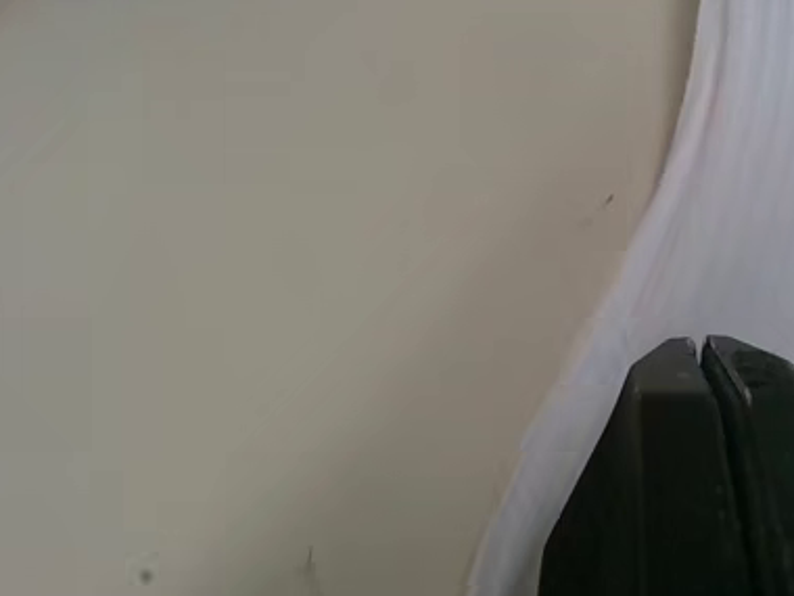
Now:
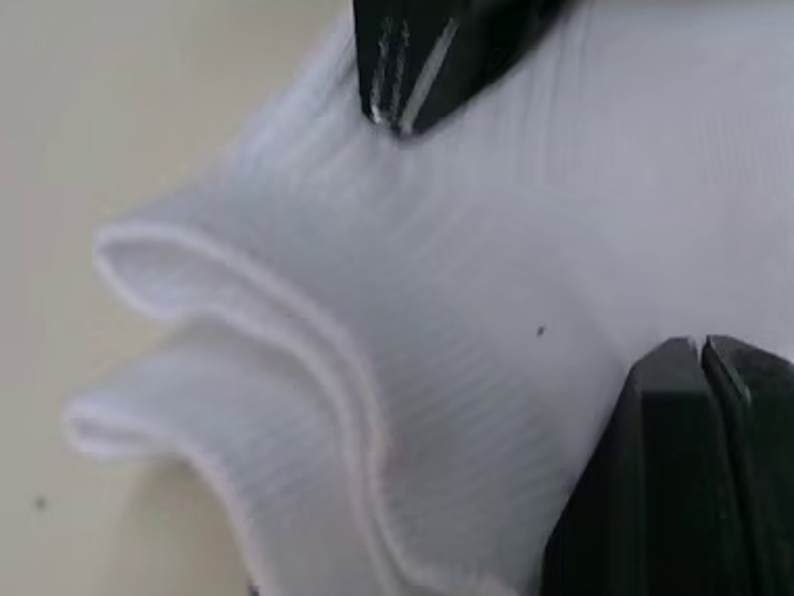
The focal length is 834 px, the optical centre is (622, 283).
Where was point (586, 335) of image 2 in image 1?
hidden
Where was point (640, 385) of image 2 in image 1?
on the gripper
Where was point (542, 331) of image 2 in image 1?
hidden
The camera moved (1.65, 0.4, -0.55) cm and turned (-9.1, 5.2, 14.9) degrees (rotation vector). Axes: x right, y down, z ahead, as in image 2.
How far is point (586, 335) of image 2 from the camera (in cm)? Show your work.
Same point in image 1: hidden, so can't triangulate
Estimated depth ≈ 9.7 cm
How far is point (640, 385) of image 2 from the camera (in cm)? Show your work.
Same point in image 1: it moves with the camera, so can't triangulate
Estimated depth ≈ 7.5 cm
